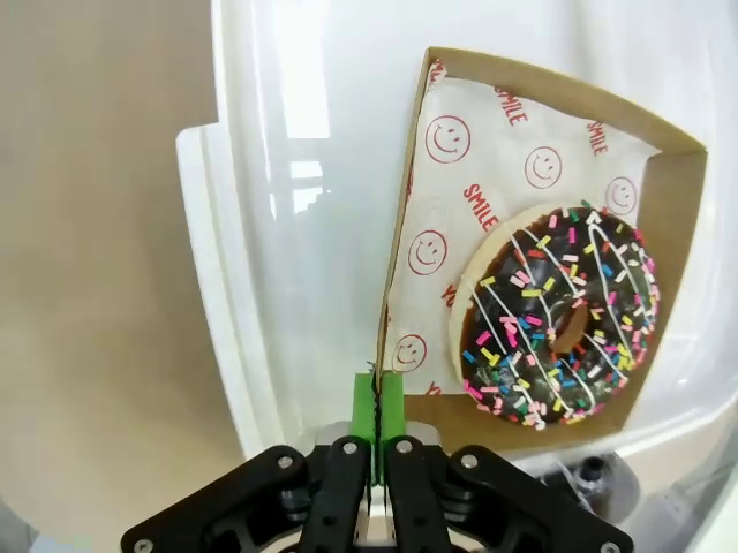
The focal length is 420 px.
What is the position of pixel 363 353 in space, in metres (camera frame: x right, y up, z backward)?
(-0.003, -0.028, -0.176)

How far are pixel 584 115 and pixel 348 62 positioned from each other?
0.10 meters

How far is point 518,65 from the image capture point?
0.13m

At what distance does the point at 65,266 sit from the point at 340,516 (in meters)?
0.17

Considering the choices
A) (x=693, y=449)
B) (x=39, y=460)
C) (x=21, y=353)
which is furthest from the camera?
(x=693, y=449)

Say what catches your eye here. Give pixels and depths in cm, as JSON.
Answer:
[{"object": "brown card tray", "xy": [462, 150], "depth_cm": 14.8}, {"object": "chocolate donut", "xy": [560, 313], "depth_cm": 15.0}]

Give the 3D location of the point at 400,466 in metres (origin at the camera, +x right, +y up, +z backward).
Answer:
(0.008, -0.044, -0.097)

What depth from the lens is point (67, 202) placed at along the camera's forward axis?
153 mm

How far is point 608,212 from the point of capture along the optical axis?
0.15 m

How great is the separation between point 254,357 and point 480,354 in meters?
0.09

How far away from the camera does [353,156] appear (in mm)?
151

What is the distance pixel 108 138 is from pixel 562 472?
257 millimetres

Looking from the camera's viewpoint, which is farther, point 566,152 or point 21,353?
point 21,353

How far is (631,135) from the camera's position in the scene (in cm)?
14.8

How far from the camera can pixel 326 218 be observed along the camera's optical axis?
15.6cm

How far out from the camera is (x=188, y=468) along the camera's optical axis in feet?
0.67

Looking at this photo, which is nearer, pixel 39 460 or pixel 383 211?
pixel 383 211

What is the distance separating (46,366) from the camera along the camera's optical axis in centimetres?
17.8
